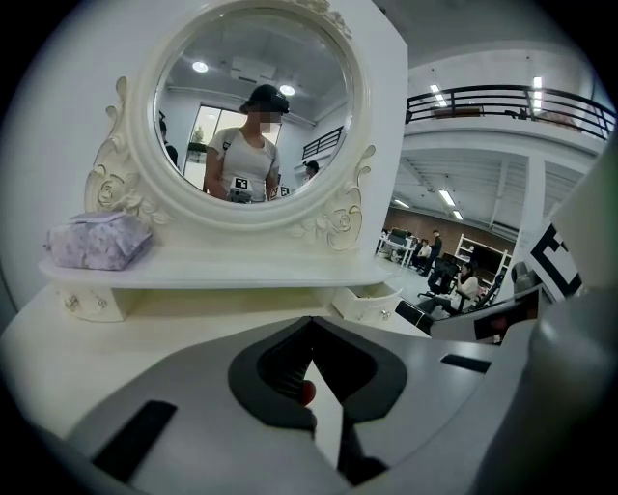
Can you measure the spot at (420, 156) to the spot at (348, 290), in cm?
Answer:
In the real scene, the spot at (420, 156) and the spot at (348, 290) are separated by 306.2 cm, point to point.
How far off is the spot at (344, 219) from whoever took this picture, in cm?
Answer:
The z-distance from the camera to the spot at (344, 219) is 35.6 cm.
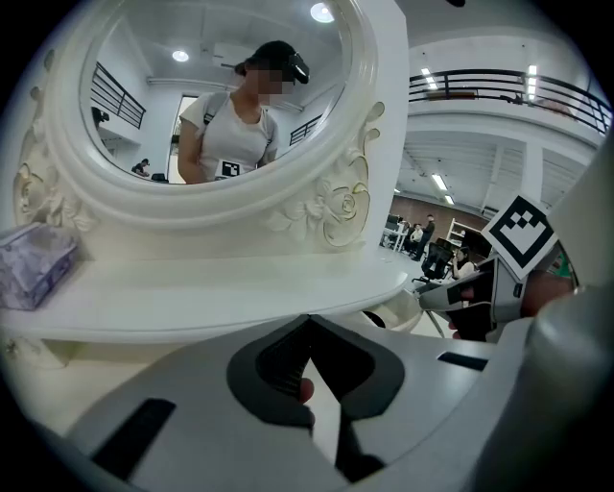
Can you measure the spot at (351, 189) to the spot at (188, 186), in cm?
Answer:
In the real scene, the spot at (351, 189) and the spot at (188, 186) are separated by 25.1 cm, point to point.
How far off is the spot at (188, 186) from whoever took this picture, in cm?
Answer:
The z-distance from the camera to the spot at (188, 186) is 12.6 cm.
